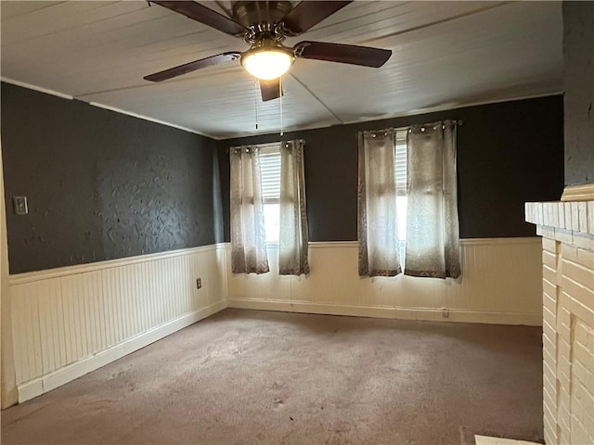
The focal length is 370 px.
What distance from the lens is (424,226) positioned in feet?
12.6

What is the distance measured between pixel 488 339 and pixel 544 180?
63.6 inches

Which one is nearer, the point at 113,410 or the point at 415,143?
the point at 113,410

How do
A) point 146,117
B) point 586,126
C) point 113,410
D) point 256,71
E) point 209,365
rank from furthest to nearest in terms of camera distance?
point 146,117 → point 209,365 → point 113,410 → point 256,71 → point 586,126

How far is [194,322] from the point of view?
14.0 ft

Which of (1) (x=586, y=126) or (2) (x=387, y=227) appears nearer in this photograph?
(1) (x=586, y=126)

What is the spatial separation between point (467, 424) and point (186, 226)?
329 cm

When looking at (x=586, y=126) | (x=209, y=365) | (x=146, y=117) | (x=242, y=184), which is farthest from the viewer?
(x=242, y=184)

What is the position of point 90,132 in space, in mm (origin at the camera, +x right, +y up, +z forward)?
(-1757, 770, 3156)

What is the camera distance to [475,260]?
3.81m

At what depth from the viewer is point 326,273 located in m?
4.43

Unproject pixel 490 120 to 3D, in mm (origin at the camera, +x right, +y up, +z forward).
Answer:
(1932, 1015, 3705)

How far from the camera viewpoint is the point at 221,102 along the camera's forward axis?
3.30 meters

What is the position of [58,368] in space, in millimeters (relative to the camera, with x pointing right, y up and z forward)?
(-1797, -1099, 2789)

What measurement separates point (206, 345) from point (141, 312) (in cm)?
72

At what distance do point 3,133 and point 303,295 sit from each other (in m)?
3.26

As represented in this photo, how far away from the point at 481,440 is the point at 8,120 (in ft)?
11.6

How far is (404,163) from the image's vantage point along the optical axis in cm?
402

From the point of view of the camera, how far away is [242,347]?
11.2ft

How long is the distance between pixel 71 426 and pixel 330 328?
2.38 meters

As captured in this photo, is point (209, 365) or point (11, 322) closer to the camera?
point (11, 322)

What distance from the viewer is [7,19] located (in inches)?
69.8

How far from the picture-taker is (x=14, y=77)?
254cm
